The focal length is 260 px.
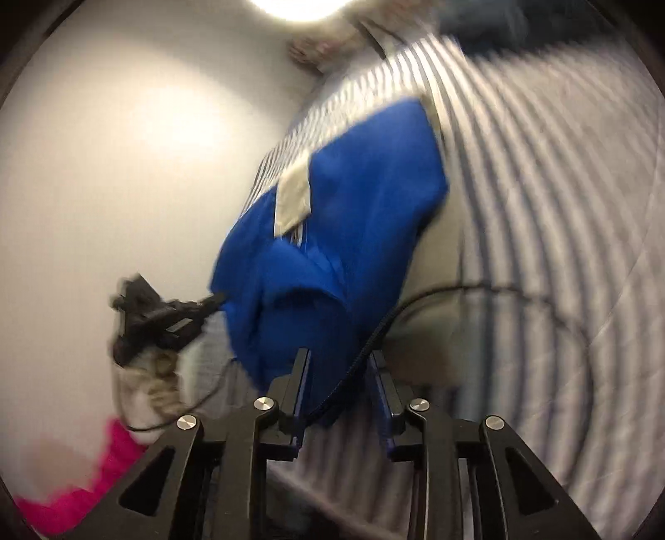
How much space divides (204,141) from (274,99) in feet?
1.26

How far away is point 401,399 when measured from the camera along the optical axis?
0.08 meters

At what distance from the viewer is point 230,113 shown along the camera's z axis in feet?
2.13

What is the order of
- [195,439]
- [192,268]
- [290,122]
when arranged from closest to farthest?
[195,439] → [192,268] → [290,122]

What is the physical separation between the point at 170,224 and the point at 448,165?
2.004 ft

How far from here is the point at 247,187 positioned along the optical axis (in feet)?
2.30

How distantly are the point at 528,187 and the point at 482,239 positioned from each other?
0.07 m

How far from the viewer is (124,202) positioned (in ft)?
1.44

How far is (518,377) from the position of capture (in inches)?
5.10

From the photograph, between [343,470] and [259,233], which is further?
[259,233]

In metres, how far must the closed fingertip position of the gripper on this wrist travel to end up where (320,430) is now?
0.13

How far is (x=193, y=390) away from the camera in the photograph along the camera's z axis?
498 mm

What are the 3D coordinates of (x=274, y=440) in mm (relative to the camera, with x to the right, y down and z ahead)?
(-18, 47, 67)

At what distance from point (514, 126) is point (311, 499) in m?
0.43

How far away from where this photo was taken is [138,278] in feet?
0.94

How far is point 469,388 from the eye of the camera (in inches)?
5.94

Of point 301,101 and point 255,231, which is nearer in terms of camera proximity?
point 255,231

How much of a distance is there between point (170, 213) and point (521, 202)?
689mm

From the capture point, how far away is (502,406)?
129 mm

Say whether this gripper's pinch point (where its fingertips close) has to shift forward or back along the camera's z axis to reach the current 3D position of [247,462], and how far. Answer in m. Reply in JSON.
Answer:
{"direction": "back", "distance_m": 0.078}

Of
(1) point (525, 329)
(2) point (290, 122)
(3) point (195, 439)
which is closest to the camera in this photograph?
(3) point (195, 439)

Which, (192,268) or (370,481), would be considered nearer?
(370,481)

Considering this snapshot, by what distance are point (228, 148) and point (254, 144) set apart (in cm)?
9.9

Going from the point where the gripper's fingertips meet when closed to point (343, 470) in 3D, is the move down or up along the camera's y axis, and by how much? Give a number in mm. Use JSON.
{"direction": "down", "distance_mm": 119}

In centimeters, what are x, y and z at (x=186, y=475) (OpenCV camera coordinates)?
(-3.7, 4.7, 4.4)

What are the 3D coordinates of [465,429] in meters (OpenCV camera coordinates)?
(0.044, 0.047, 0.067)

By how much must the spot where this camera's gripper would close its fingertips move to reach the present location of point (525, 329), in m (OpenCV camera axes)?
(0.131, -0.008, 0.008)
